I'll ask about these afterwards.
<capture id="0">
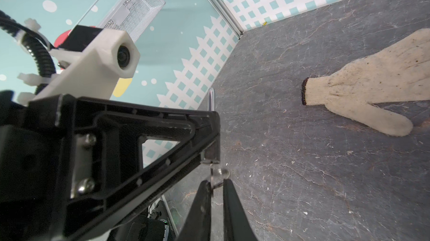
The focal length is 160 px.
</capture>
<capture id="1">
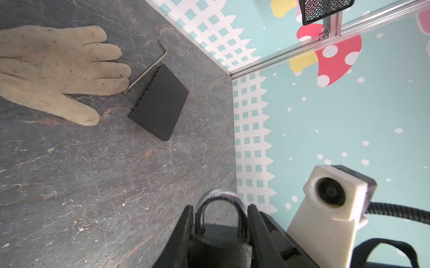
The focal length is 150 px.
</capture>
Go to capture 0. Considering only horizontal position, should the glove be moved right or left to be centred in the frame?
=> Left
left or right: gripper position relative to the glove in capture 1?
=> Right
